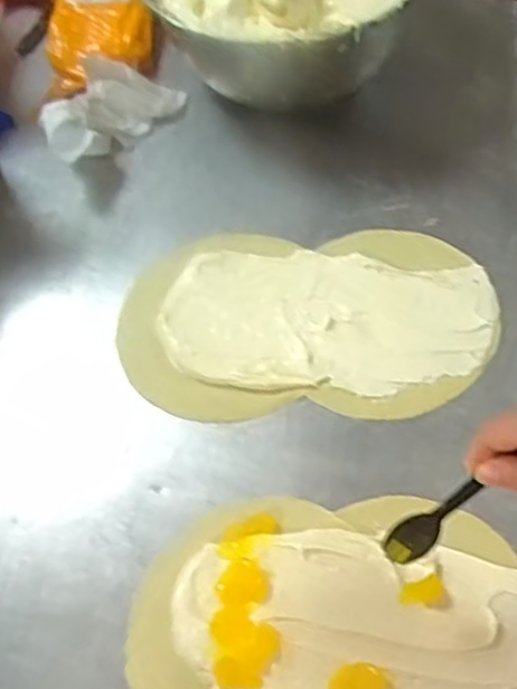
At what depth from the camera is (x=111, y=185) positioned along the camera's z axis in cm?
71.7

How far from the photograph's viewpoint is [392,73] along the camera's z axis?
74.0cm

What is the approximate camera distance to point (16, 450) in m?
0.596

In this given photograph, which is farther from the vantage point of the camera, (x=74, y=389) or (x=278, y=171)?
(x=278, y=171)

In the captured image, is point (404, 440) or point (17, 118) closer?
point (404, 440)

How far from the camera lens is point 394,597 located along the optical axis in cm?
49.9

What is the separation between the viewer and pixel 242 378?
0.599 meters

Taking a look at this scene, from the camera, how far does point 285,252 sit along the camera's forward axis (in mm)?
658

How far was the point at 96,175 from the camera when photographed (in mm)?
720

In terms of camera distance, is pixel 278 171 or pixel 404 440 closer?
pixel 404 440

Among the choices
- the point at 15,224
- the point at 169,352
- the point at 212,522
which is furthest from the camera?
the point at 15,224

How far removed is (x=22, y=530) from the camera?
22.04 inches

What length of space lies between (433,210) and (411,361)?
15.4cm

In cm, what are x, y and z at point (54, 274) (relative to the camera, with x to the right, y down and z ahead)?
(-16.8, -5.6, 67.9)

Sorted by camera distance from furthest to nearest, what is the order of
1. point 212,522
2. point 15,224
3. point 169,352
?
point 15,224 > point 169,352 > point 212,522

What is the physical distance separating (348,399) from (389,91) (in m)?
0.320

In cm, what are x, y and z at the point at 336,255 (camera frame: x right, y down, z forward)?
(6.5, -7.2, 65.0)

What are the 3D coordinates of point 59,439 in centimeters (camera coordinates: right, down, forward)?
(-14.7, 7.2, 59.8)

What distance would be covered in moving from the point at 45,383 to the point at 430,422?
0.977 feet

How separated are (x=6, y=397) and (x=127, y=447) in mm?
109

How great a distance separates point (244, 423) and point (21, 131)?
36.5 centimetres

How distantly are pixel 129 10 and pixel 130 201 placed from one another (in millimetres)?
194

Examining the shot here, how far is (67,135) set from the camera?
69.6cm
